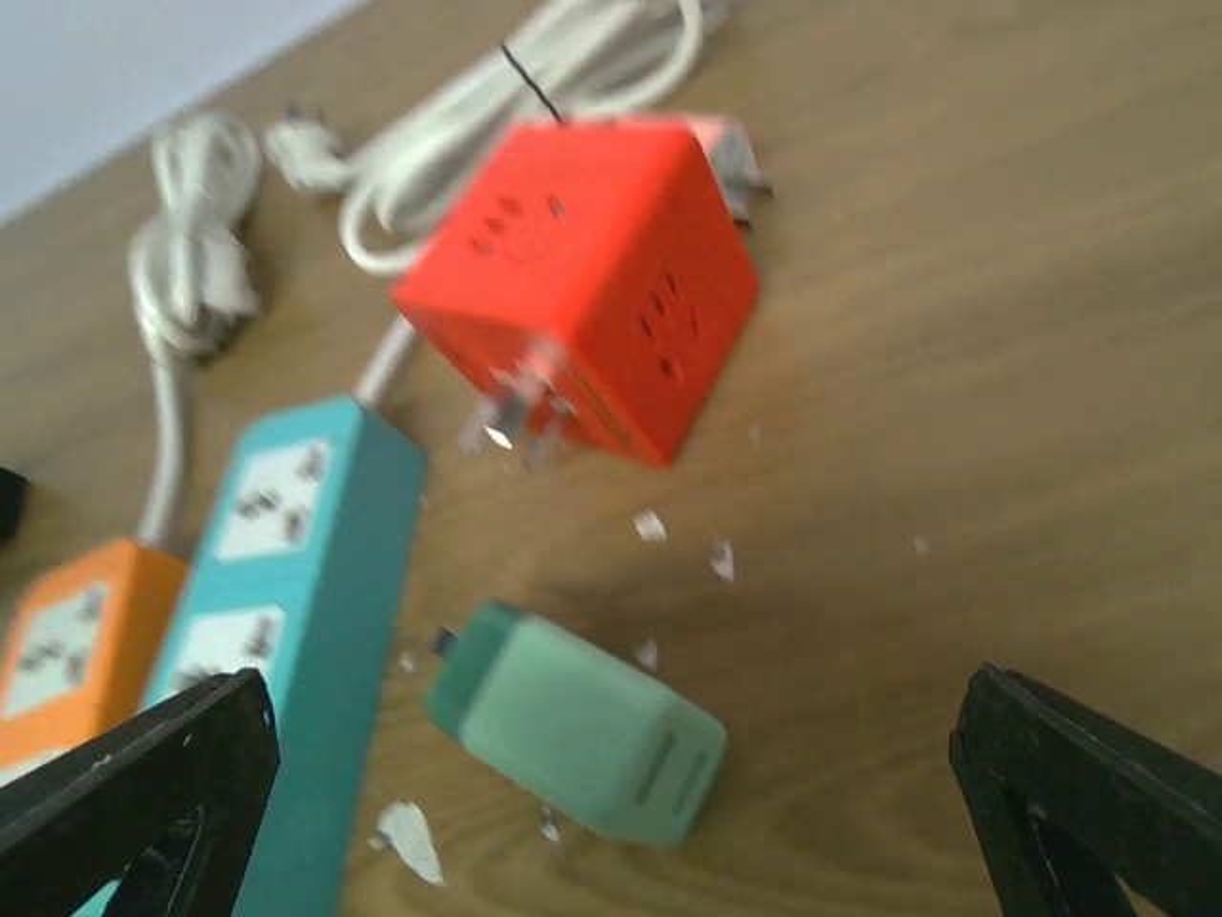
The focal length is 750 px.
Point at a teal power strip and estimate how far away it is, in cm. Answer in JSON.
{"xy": [294, 587], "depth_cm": 18.5}
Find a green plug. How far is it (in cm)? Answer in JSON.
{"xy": [575, 725], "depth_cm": 12.4}
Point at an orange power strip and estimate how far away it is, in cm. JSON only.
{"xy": [90, 621], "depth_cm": 21.5}
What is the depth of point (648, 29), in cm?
26.7
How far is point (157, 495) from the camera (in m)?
0.27
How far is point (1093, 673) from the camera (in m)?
0.13
